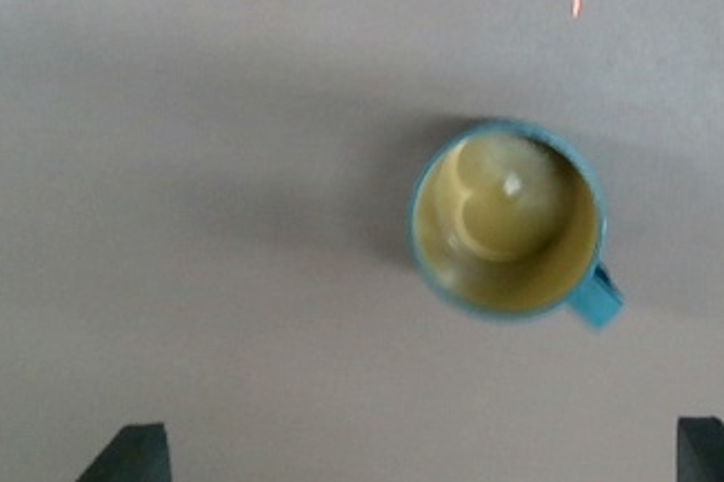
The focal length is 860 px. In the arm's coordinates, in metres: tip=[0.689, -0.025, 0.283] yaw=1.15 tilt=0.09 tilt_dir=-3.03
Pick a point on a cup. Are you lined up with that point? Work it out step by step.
Cup: at (507, 223)
Spot straight below the gripper: (480, 216)
Offset right in the picture: about 0.014 m
Offset up in the picture: about -0.004 m
Picture right, in the arm's axes = (cos(yaw), sin(yaw)) = (cos(1.15), sin(1.15)) = (0.408, 0.913)
Picture up, in the arm's axes = (-sin(yaw), cos(yaw)) = (-0.913, 0.408)
Move = offset right * picture right + offset up * picture up = 0.014 * (0.408, 0.913) + (-0.004) * (-0.913, 0.408) = (0.009, 0.011) m
Target = tip + move = (0.689, -0.025) + (0.009, 0.011) = (0.698, -0.014) m
Distance to move = sqrt(0.009^2 + 0.011^2) = 0.014 m
Lined up (within 0.02 m)? 0.014 < 0.02, so yes
